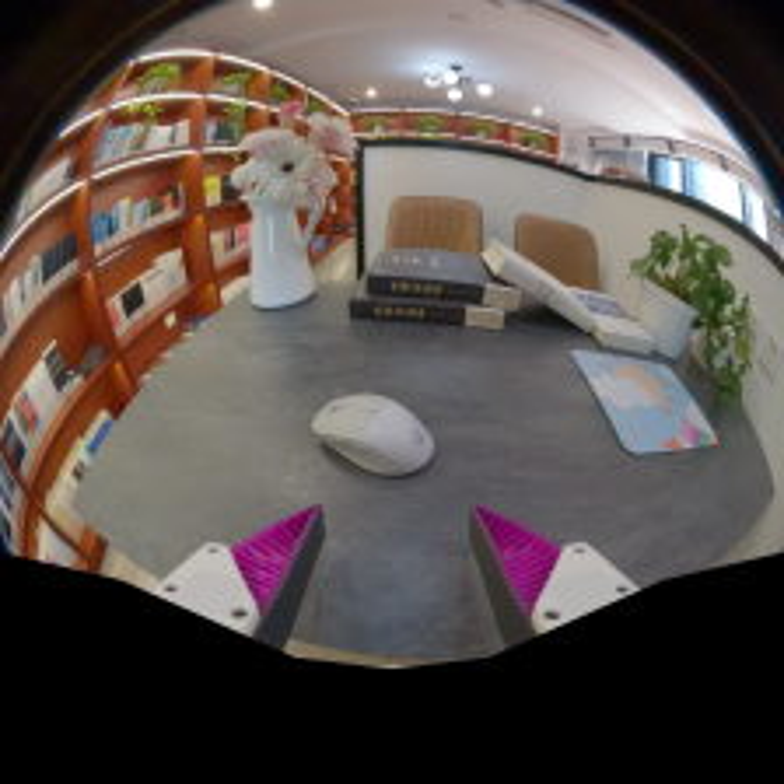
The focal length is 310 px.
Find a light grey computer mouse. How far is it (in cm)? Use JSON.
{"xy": [376, 435], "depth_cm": 23.4}
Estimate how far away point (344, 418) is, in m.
0.251
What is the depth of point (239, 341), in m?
0.415
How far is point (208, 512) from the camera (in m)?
0.206
